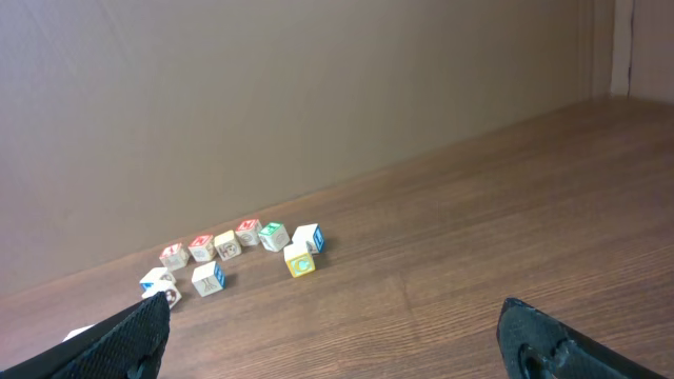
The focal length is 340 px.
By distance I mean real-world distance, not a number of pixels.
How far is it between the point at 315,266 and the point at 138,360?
35.1 centimetres

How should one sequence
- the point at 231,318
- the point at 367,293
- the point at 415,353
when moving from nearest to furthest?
the point at 415,353 → the point at 367,293 → the point at 231,318

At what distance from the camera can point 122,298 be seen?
51.6 cm

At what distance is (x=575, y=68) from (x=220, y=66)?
607 millimetres

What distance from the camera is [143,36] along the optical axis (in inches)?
20.14

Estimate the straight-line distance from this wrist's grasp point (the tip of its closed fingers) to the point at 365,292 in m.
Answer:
0.282

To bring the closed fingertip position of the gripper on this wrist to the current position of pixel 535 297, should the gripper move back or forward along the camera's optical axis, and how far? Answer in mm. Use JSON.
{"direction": "forward", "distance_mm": 198}

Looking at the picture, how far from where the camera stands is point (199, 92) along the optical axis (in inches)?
21.72

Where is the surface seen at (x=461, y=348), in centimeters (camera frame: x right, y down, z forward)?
(10.3, 12.9, 27.3)

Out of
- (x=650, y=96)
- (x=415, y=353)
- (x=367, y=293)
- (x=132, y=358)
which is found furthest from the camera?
(x=650, y=96)

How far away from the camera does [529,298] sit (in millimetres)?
295

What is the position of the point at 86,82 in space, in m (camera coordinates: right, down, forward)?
(-0.387, -0.166, 0.530)

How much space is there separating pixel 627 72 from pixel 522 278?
496mm

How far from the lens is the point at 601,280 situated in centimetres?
28.7

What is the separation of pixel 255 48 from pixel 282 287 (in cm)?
36.4

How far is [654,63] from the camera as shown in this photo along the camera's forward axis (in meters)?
0.526

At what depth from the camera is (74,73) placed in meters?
0.523

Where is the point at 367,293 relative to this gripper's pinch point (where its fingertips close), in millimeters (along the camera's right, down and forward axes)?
(35, 77, 269)

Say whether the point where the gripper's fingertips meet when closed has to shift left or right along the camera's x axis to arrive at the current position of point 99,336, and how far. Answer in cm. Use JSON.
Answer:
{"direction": "left", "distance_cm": 4.8}

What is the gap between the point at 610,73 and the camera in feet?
1.974

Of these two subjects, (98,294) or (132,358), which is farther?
(98,294)

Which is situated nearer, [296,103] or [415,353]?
[415,353]

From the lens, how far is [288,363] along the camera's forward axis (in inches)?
12.36

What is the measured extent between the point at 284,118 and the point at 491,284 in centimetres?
40.8

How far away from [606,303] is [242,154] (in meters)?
0.526

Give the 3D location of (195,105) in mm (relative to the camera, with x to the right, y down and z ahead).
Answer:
(-228, -136, 561)

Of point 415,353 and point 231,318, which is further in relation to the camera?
point 231,318
